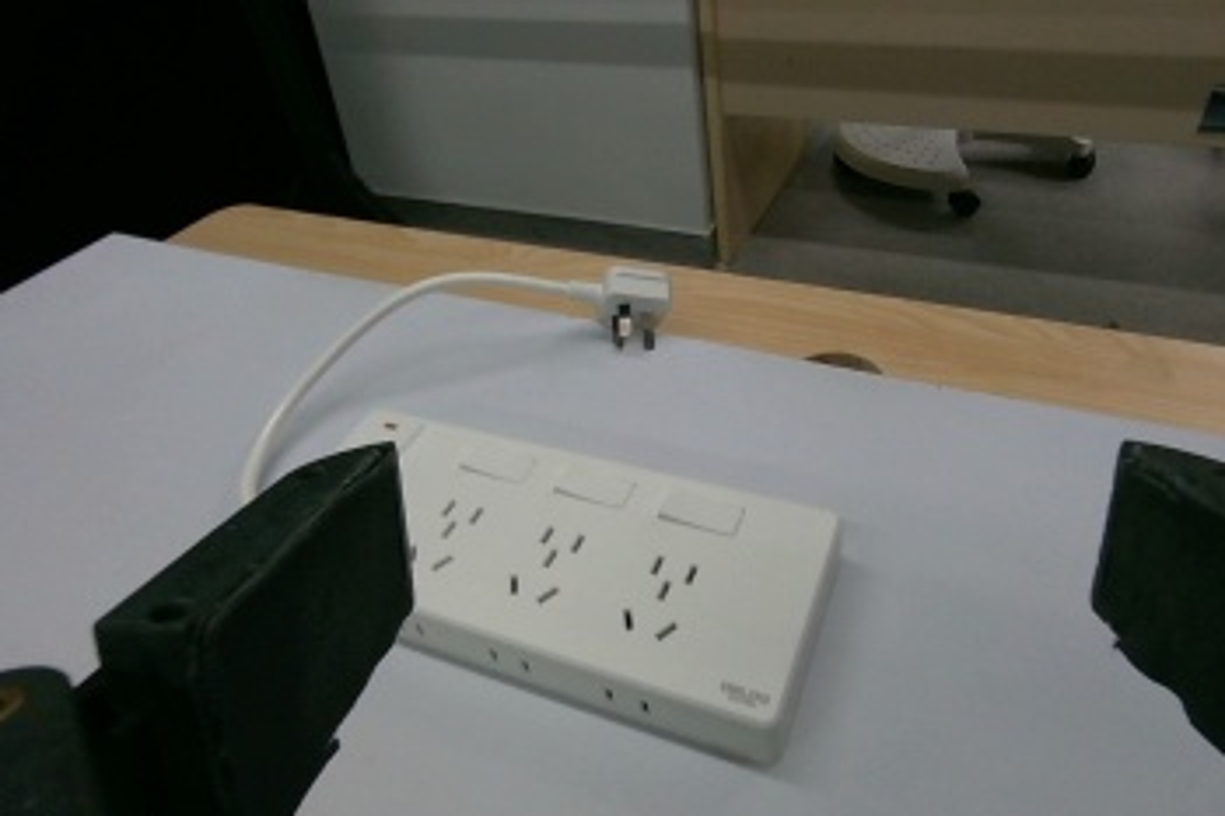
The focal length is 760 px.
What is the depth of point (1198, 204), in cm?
169.0
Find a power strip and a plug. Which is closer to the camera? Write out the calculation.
Power strip: pixel (621, 586), depth ≈ 25.9 cm
Plug: pixel (638, 288), depth ≈ 39.1 cm
Compare the depths: 25.9 < 39.1
Closer: power strip
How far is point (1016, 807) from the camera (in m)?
0.217
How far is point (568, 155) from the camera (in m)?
1.613
